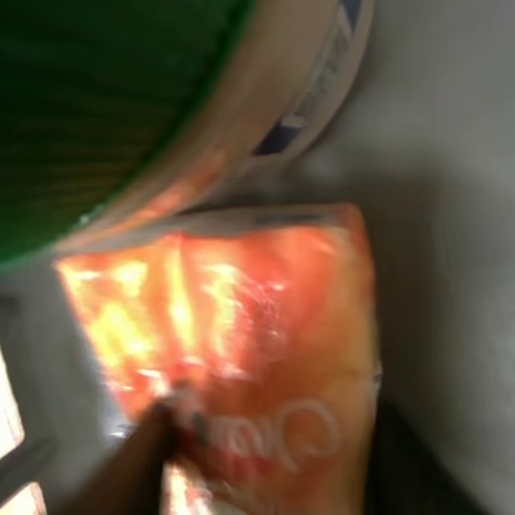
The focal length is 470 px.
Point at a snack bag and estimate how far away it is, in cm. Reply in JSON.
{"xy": [225, 308], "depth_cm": 7.4}
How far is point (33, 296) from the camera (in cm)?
10.4
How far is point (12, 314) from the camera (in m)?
0.100
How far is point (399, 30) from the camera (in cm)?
8.0
